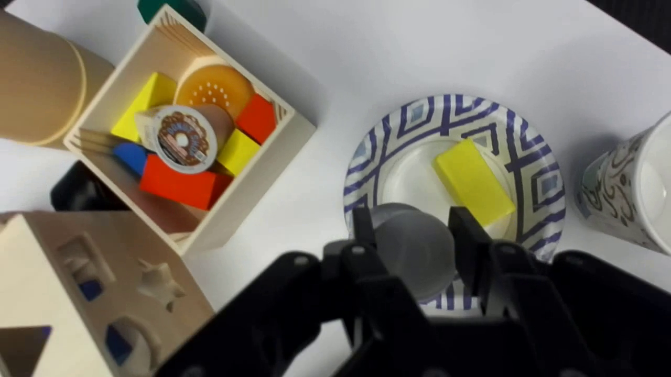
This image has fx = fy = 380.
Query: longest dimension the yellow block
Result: 0.059 m
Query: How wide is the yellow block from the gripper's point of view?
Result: 0.031 m
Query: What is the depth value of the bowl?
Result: 0.259 m
